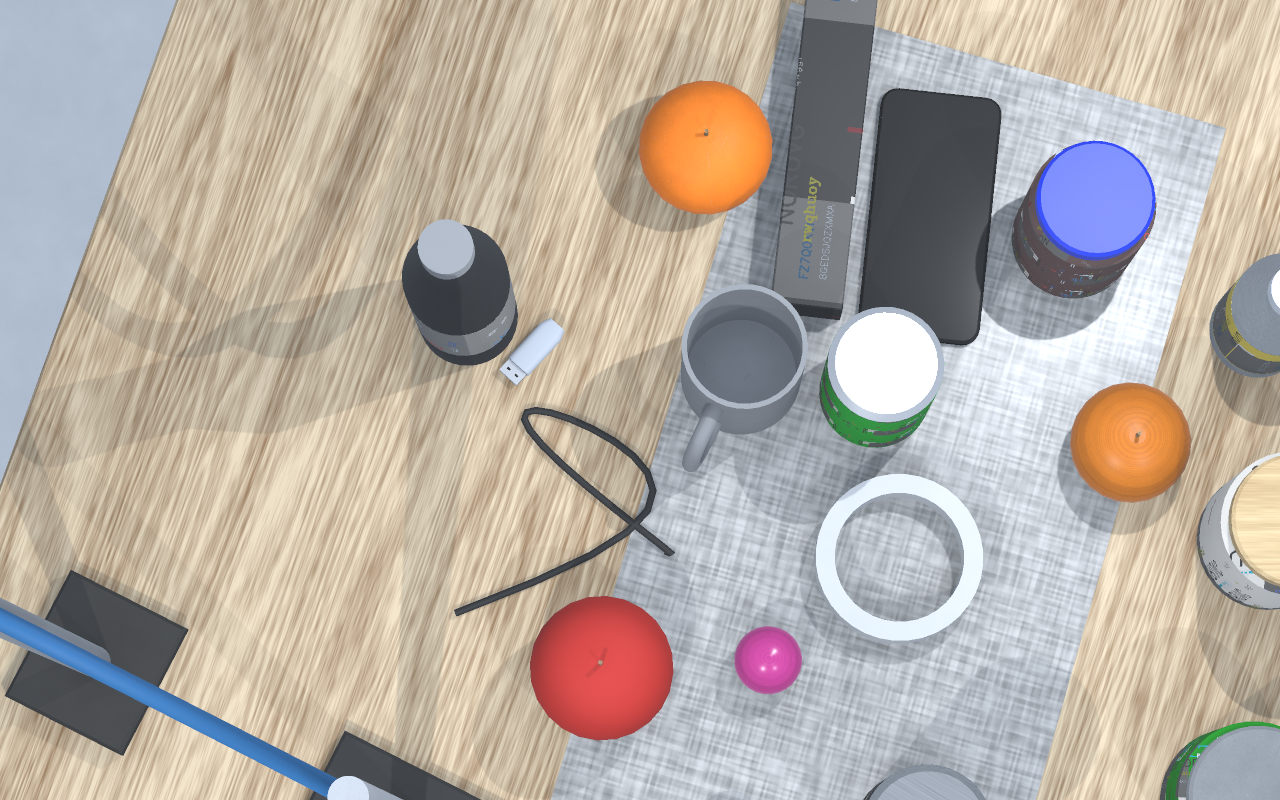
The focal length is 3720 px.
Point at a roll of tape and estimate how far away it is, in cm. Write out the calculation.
Pixel: (922, 495)
Opposite edges: (838, 618), (957, 498)
Size in pixels = √((957 - 838)² + (618 - 498)²) = 169 px
True size ≈ 10.0 cm
Depth = focal length · true size / size in pixels = 3720 · 10.0 / 169 = 220.1 cm
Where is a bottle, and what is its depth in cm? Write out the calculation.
Pixel: (460, 293)
Opposite edges: (410, 308), (509, 275)
Size in pixels = √((509 - 410)² + (308 - 275)²) = 104 px
True size ≈ 5.8 cm
Depth = focal length · true size / size in pixels = 3720 · 5.8 / 104 = 207.5 cm
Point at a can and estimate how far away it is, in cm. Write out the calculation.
Pixel: (881, 376)
Opposite edges: (827, 356), (933, 398)
Size in pixels = √((933 - 827)² + (398 - 356)²) = 114 px
True size ≈ 6.4 cm
Depth = focal length · true size / size in pixels = 3720 · 6.4 / 114 = 208.8 cm
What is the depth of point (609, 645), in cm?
212.2
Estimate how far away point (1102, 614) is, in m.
2.20
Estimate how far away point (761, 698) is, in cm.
219.3
